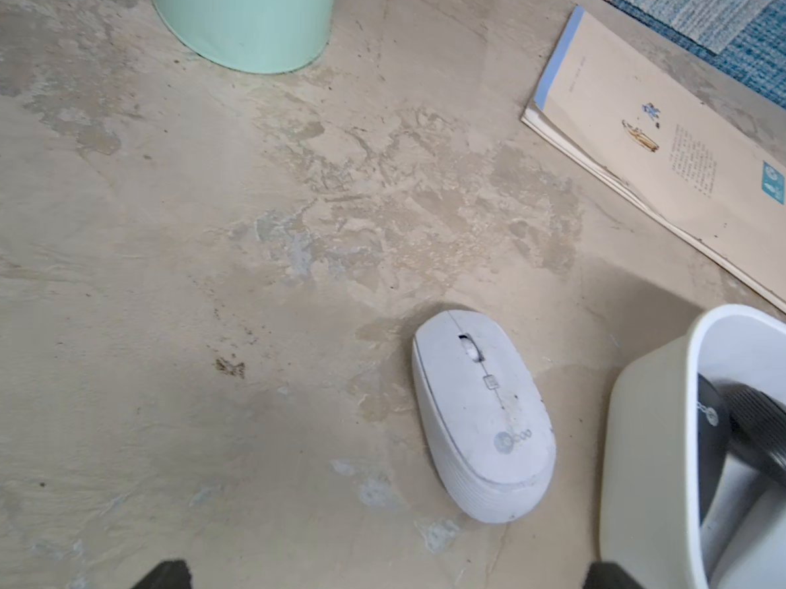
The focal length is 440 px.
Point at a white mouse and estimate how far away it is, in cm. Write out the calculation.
Pixel: (486, 419)
Opposite edges: (425, 431), (540, 397)
Apparent size = sqrt((540 - 425)**2 + (431 - 397)**2) = 120 px
Actual size ~ 5.7 cm
Distance = focal length * actual size / apparent size = 440 * 5.7 / 120 = 20.9 cm
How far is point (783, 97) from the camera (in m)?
0.49
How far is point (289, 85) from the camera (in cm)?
26.4
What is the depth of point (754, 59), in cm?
46.3
